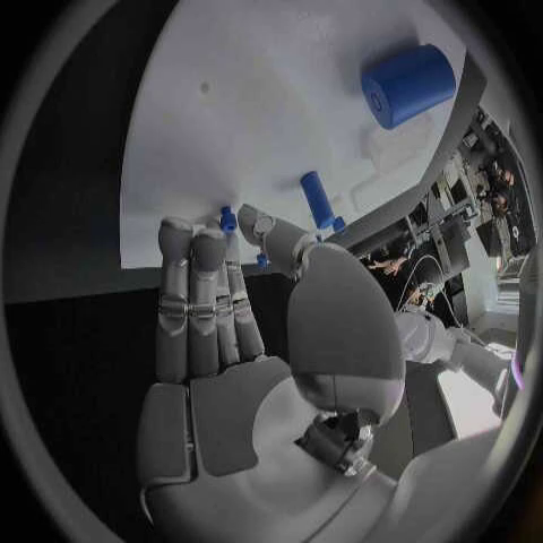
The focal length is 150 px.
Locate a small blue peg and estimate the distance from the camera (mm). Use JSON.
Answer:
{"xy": [226, 216], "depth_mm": 117}

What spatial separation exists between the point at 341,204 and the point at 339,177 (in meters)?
0.069

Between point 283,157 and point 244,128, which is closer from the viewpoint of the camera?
point 244,128

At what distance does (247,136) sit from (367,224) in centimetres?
46.2

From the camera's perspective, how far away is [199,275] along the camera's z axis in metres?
0.077

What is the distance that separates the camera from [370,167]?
0.467ft

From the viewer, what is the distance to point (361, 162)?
0.132 m

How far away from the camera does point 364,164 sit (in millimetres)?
136

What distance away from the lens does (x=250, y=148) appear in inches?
3.53

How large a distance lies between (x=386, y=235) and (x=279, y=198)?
146.4 cm

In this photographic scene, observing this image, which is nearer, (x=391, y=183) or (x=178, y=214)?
(x=178, y=214)

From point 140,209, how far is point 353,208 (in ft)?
0.991

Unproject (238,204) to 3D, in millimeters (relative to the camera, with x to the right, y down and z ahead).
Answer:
(-28, -51, 138)

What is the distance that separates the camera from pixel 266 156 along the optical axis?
0.330 feet

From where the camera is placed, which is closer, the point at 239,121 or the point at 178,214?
the point at 239,121

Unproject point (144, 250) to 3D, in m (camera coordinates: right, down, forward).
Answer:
(-0.134, -0.017, 0.132)

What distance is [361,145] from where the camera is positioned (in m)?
0.109

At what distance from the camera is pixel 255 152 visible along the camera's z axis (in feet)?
0.308
